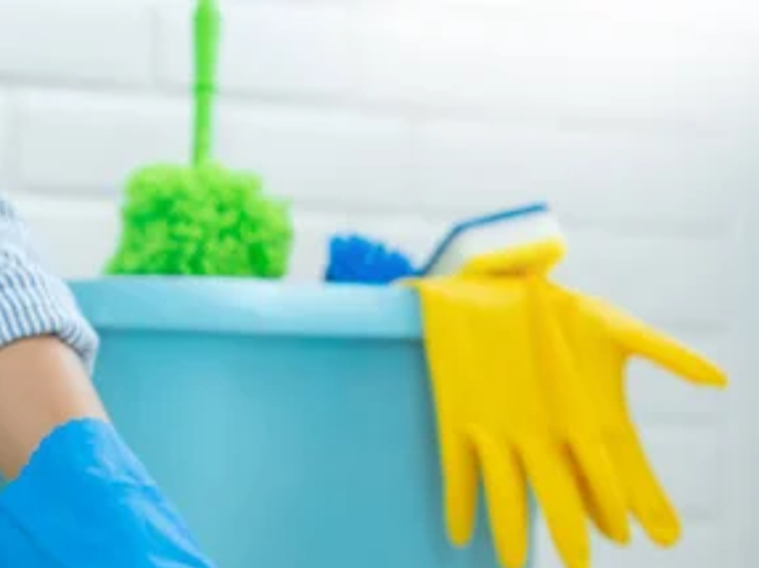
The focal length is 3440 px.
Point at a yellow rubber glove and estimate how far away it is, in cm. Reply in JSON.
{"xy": [514, 418], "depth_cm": 190.3}
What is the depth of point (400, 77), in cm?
245.9
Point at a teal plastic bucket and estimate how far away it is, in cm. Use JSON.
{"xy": [257, 468], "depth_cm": 193.5}
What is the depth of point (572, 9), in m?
2.514
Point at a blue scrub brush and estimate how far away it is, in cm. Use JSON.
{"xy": [366, 262], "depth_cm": 204.6}
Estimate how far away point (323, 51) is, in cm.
242.8
